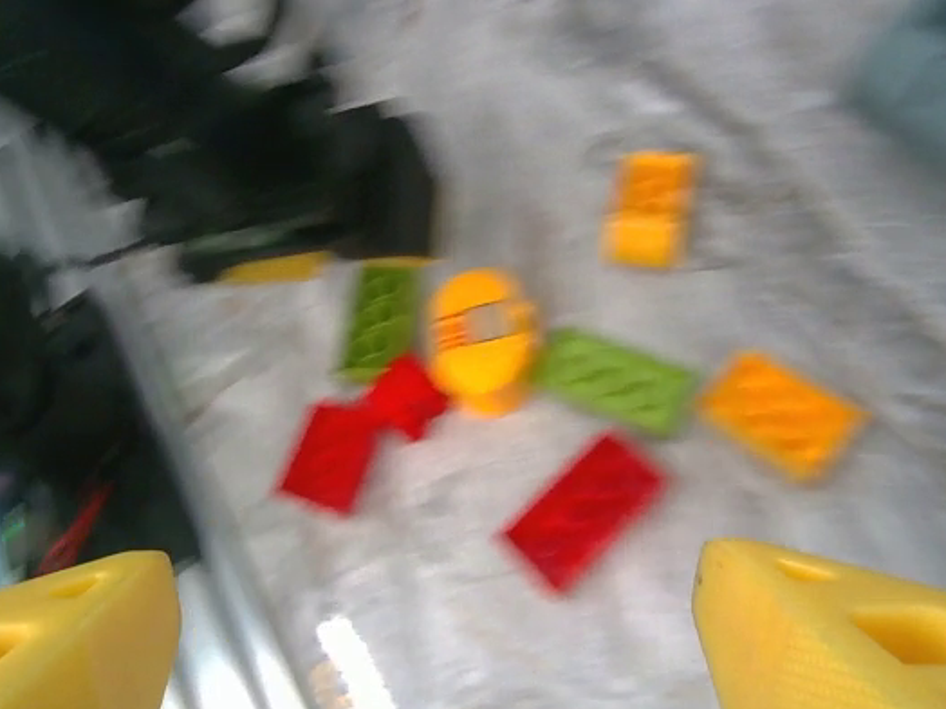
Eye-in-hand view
1. In which direction, rightward or leftward from the camera, would a sideways sweep of the orange lego at x=788, y=419 bring it into contact with the small green brick at x=614, y=381?
leftward
2. Where would the orange lego at x=788, y=419 land, top or bottom, once the image is given a quarter-turn counterclockwise?
top
